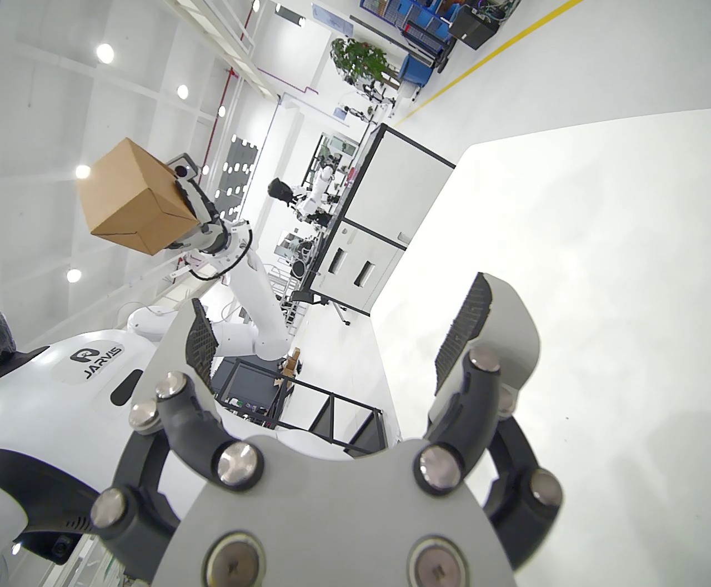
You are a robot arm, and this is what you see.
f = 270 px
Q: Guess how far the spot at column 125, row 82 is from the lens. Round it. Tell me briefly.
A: Somewhere near 10ft.
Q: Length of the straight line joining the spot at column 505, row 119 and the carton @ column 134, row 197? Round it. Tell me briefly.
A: I get 8ft.
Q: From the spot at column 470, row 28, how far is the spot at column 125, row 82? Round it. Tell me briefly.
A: Close to 14ft.
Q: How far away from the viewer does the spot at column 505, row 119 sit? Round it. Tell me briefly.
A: Maybe 6ft.
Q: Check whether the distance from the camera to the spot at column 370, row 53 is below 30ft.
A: Yes.
